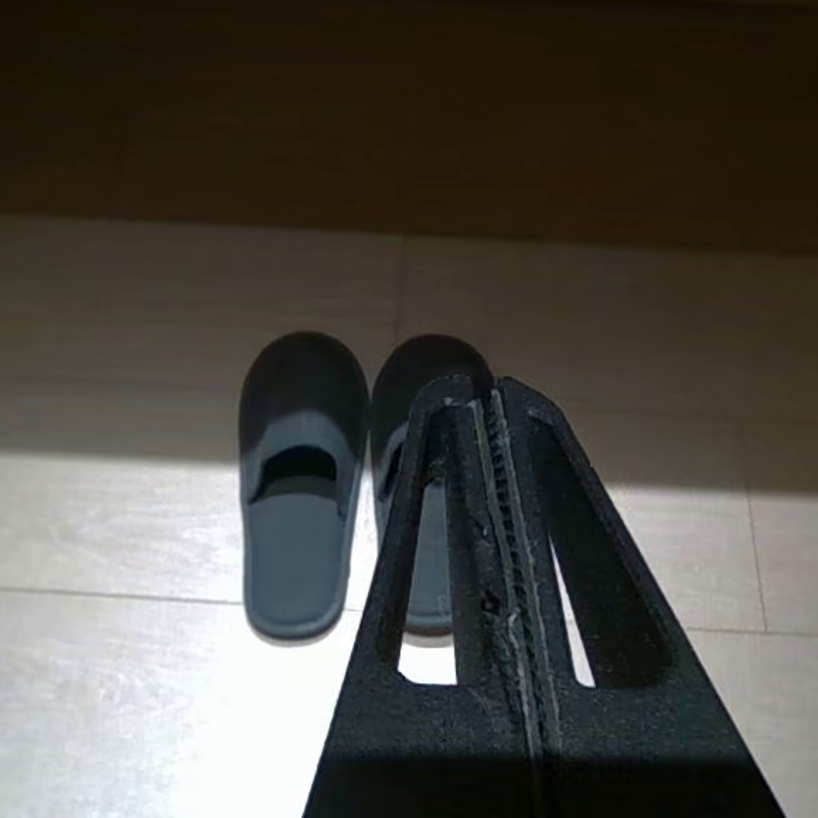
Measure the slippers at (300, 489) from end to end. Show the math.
Actual size ≈ 27.3 cm
Endpoints: (294, 642), (307, 331)
Size in the image = sqrt((307 - 294)^2 + (642 - 331)^2) = 311 px
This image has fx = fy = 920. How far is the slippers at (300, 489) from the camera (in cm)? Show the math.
Distance = focal length * actual size / size in the image = 920 * 27.3 / 311 = 80.8 cm
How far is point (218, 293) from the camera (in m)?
0.874
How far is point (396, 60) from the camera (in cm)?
103.1
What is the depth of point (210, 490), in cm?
77.6
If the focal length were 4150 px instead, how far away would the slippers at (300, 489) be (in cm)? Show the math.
Distance = focal length * actual size / size in the image = 4150 * 27.3 / 311 = 364.3 cm
